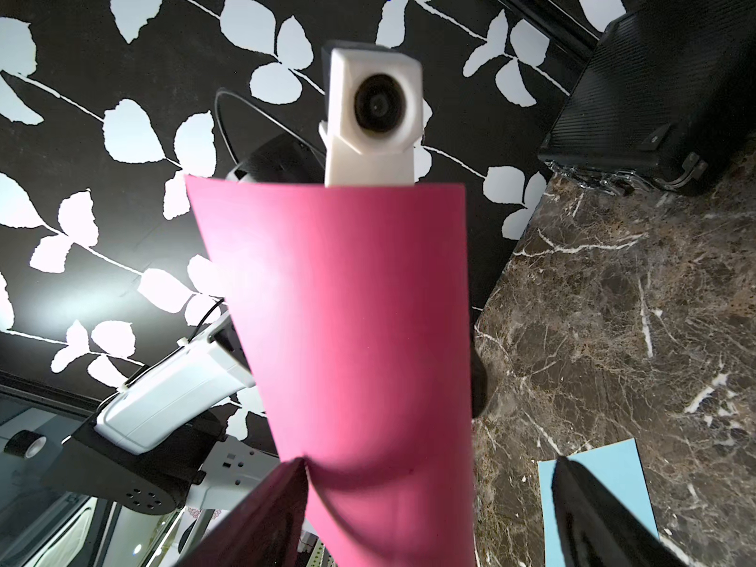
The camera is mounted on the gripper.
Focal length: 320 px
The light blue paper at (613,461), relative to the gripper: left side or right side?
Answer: right
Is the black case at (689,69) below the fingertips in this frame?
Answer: no
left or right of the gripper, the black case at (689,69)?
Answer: right
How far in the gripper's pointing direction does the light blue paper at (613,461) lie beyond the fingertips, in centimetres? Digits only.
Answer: 13.4
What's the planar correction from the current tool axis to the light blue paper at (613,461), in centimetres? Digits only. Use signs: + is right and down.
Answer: (17.1, 17.2)
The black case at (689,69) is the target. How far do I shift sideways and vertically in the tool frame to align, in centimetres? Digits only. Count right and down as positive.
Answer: (24.7, -12.9)
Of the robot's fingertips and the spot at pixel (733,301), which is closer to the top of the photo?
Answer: the spot at pixel (733,301)
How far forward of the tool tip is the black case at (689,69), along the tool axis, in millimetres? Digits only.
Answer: 295
